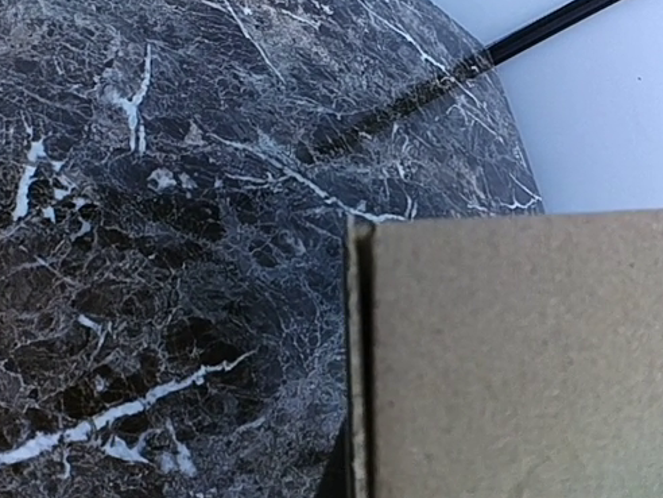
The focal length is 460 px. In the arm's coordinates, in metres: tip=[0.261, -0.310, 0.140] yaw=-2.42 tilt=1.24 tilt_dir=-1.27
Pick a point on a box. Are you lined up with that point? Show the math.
Box: pixel (603, 358)
Spot straight below the gripper: (151, 430)
Gap right in the picture ≈ -0.025 m (measured in the arm's xy plane; from this camera angle, the point appears right of the landing spot)
Gap up in the picture ≈ 0.001 m
Picture right, in the arm's axes = (cos(yaw), sin(yaw)) = (cos(-2.42), sin(-2.42)) = (-0.751, -0.661)
Picture up, in the arm's axes = (-sin(yaw), cos(yaw)) = (0.661, -0.751)
Move = gap right · picture right + gap up · picture up = -0.025 · (-0.751, -0.661) + 0.001 · (0.661, -0.751) = (0.019, 0.016) m
Target = tip + move = (0.261, -0.310) + (0.019, 0.016) = (0.280, -0.294) m
Length of the move = √(0.019² + 0.016²) = 0.025 m
Lined up (within 0.02 m)? 0.025 ≥ 0.02, so no
